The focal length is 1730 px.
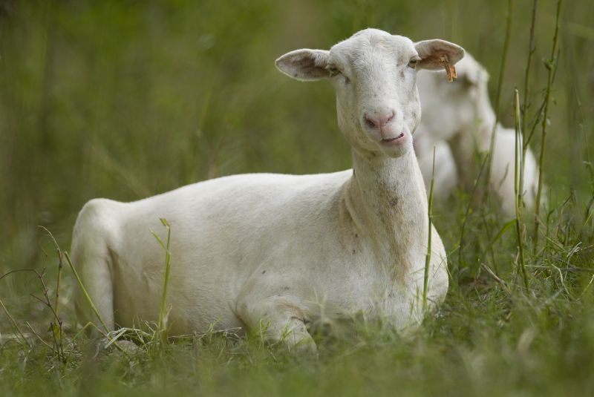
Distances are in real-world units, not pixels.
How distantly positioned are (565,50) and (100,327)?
296 centimetres

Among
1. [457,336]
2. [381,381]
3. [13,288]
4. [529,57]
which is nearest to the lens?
[381,381]

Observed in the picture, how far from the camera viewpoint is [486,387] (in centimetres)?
539

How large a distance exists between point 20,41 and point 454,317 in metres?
11.2

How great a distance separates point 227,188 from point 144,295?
0.80 m

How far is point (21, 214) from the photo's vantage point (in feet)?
48.3

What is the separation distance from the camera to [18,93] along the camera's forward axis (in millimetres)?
17406

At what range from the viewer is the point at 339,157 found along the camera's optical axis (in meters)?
14.7

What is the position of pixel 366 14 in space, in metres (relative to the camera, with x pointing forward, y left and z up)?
(10.89, -0.44, 1.16)

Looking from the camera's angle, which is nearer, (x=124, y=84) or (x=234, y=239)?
(x=234, y=239)

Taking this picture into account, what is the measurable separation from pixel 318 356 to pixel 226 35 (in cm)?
1083

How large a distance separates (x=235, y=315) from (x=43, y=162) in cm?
955

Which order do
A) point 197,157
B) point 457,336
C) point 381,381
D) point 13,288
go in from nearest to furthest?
point 381,381
point 457,336
point 13,288
point 197,157

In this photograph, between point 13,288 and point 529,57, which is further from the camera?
point 13,288

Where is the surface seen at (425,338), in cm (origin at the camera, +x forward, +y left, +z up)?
(661, -49, -53)

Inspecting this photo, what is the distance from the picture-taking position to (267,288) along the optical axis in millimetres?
8320

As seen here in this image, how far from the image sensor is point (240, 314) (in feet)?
28.2

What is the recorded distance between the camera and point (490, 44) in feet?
51.6

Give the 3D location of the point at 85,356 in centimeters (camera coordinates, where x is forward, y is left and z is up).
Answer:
(770, 94, -70)

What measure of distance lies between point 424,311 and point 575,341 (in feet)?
4.37

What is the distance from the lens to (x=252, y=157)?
1695 centimetres

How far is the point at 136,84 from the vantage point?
1991cm

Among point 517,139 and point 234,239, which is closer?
point 517,139
